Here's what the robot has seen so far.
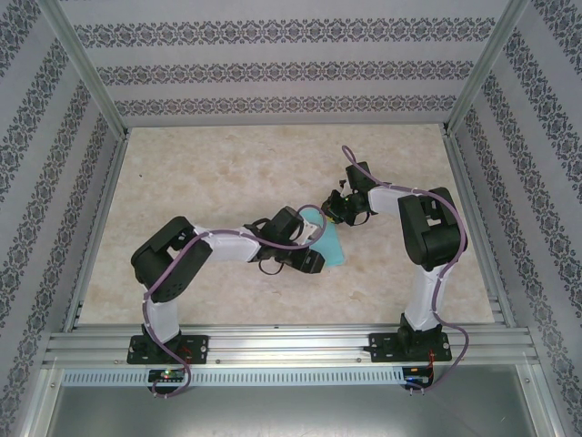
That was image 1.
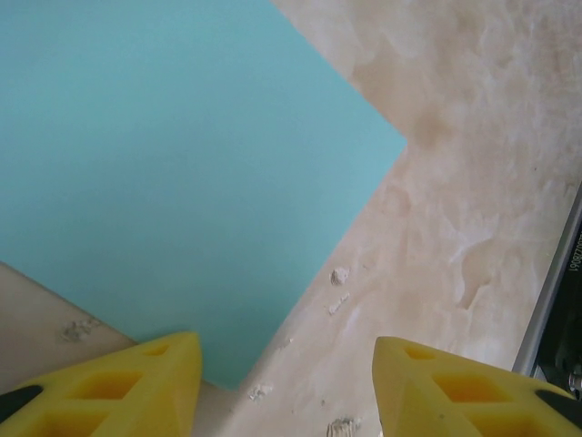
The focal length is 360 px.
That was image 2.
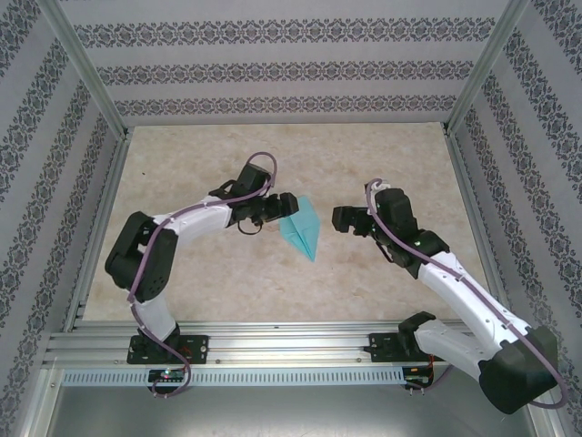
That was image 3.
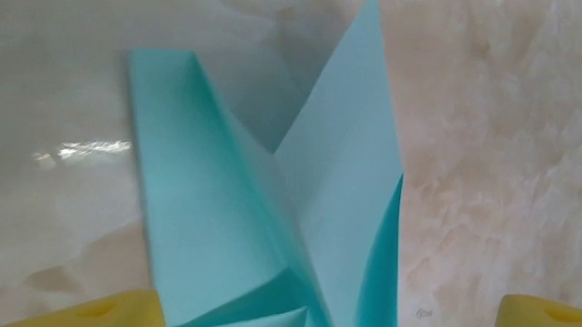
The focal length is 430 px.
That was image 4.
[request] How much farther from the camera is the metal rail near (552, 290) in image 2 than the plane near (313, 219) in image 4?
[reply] 7.0 cm
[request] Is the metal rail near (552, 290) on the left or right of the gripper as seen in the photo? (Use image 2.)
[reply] right
